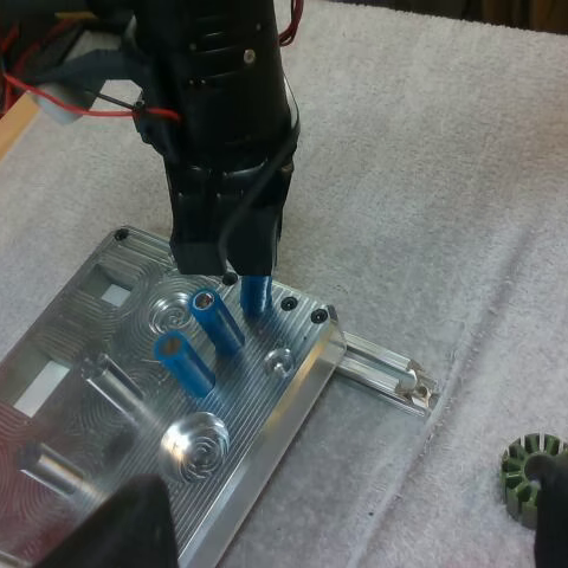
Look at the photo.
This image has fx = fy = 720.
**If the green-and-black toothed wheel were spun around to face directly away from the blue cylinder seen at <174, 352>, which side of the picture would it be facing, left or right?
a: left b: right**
b

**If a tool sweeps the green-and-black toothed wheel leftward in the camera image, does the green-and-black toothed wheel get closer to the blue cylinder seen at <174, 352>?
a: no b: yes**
b

